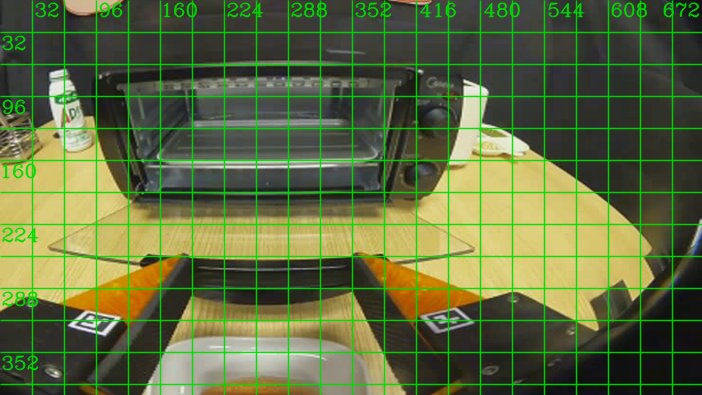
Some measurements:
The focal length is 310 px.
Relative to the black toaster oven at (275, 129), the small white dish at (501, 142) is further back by 216 millimeters.
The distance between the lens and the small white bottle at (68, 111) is 359 millimeters.
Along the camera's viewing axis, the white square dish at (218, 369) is 171 millimeters out.
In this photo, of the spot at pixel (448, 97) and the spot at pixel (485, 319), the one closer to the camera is the spot at pixel (485, 319).
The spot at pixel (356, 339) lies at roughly 220 millimeters from the camera.
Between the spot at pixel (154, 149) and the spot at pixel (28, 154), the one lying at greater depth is the spot at pixel (28, 154).
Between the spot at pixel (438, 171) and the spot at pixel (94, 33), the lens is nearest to the spot at pixel (438, 171).
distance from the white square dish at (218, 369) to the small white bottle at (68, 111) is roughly 551 millimeters
